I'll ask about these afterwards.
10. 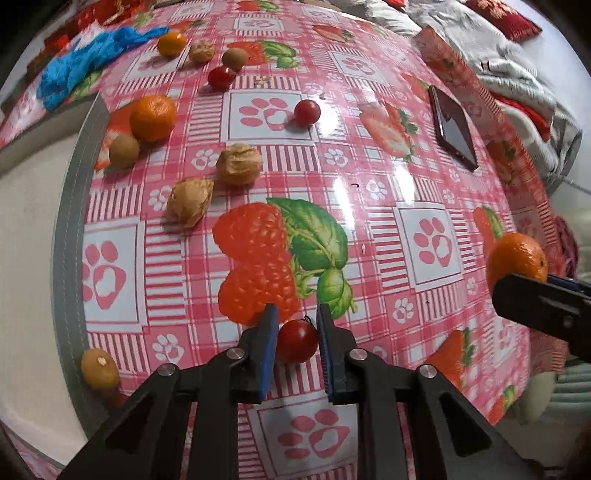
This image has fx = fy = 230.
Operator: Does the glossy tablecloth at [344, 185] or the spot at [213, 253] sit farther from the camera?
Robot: the glossy tablecloth at [344, 185]
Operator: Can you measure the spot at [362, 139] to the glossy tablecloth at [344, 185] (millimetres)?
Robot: 59 millimeters
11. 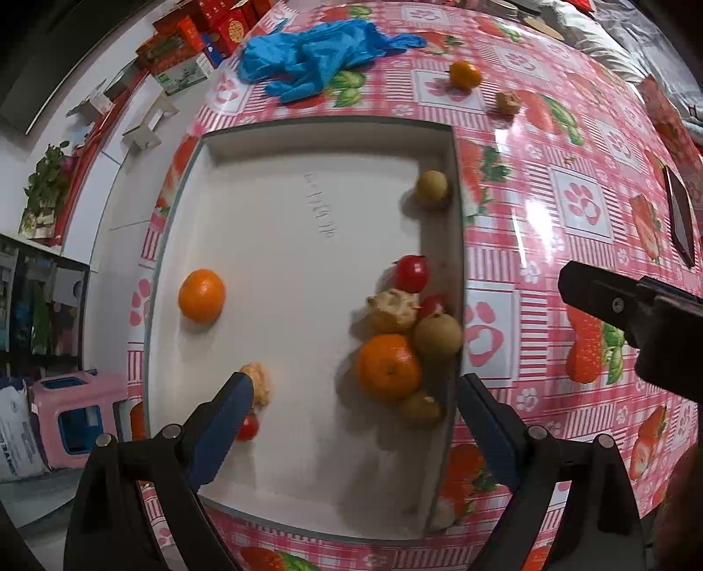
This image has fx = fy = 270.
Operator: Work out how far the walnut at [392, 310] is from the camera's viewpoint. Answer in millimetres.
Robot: 147 millimeters
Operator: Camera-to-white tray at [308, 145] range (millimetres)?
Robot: 194 millimeters
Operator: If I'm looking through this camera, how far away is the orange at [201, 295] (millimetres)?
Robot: 157 millimeters
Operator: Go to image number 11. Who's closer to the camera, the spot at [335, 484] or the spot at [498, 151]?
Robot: the spot at [335, 484]
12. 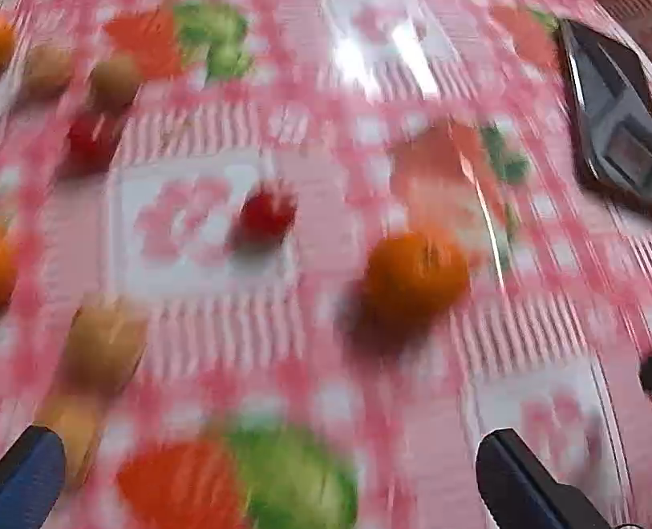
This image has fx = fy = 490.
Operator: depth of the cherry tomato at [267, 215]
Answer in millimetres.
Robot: 182 millimeters
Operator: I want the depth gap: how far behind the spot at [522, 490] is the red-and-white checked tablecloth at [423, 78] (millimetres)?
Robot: 169 millimeters
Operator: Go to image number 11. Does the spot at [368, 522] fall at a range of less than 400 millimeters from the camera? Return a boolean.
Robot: true
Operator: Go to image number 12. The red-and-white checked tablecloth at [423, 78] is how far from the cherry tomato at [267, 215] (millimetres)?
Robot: 135 millimeters
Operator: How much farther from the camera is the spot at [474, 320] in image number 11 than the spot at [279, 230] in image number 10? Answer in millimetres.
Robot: 27 millimeters
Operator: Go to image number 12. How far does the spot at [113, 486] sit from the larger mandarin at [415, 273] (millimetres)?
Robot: 127 millimeters
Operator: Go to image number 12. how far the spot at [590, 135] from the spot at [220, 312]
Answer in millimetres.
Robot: 224 millimeters
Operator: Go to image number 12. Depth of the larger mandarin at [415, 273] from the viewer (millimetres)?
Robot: 166 millimeters
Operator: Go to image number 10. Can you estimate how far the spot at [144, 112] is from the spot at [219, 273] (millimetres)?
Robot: 126 millimeters
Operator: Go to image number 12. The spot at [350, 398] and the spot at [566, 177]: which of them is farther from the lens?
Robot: the spot at [566, 177]
